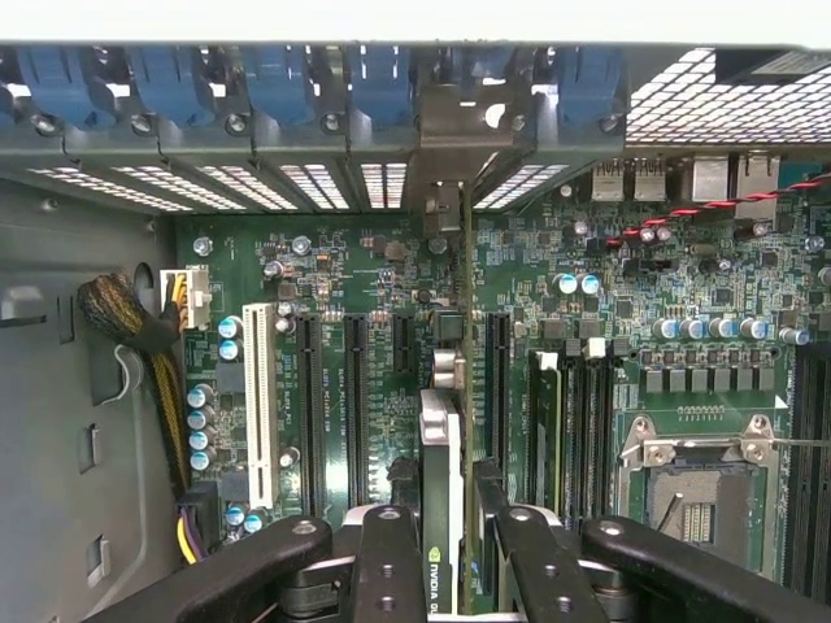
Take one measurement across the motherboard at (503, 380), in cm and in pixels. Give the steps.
Actual size ≈ 27.6 cm
Edges: (187, 372), (797, 388)
Apparent size = √((797 − 187)² + (388 − 372)²) = 610 px
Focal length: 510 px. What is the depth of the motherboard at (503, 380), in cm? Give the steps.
Distance = focal length × actual size ÷ apparent size = 510 × 27.6 ÷ 610 = 23.1 cm
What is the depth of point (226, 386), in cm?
21.9
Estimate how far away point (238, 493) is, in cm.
22.2
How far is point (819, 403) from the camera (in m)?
0.234
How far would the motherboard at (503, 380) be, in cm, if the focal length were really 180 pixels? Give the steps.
Distance = focal length × actual size ÷ apparent size = 180 × 27.6 ÷ 610 = 8.1 cm
